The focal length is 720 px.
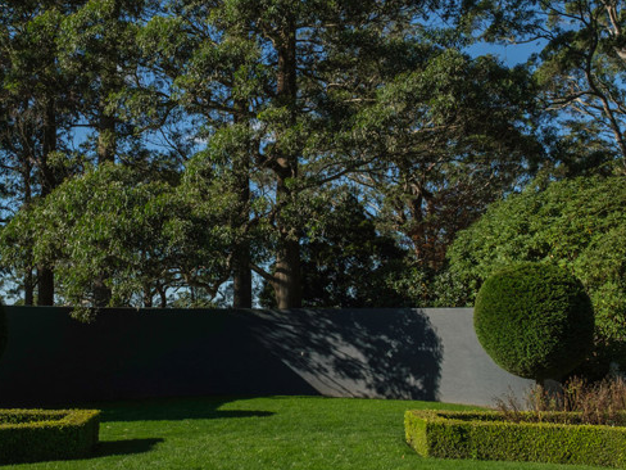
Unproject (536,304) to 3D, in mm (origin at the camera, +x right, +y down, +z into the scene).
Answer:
(3076, 939, 10435)

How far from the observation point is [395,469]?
7341 mm

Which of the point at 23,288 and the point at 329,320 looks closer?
the point at 329,320

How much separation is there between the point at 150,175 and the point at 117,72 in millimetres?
2420

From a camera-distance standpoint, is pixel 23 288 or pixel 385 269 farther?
pixel 23 288

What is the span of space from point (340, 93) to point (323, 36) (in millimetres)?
1567

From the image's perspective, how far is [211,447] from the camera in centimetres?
856

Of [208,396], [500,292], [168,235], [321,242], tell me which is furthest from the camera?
[321,242]

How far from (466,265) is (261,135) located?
5.14 meters

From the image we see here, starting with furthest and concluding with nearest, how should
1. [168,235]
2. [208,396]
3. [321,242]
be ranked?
1. [321,242]
2. [208,396]
3. [168,235]

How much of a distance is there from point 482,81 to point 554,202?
2.74m

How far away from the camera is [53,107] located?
692 inches

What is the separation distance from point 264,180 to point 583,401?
798cm

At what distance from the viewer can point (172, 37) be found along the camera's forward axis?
44.9ft

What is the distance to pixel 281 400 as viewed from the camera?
1434 centimetres

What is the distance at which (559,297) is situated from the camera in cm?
1042

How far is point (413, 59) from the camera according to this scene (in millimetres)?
14498

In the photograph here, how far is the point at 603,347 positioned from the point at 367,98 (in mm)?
6505

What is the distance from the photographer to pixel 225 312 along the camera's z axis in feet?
53.1

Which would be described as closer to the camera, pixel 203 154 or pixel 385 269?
pixel 203 154

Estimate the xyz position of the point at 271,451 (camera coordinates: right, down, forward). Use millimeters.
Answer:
(-484, 2384, 8242)

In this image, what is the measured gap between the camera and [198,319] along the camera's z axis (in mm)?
15980

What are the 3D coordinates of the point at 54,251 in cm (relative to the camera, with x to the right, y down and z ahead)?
(-506, 31, 1375)
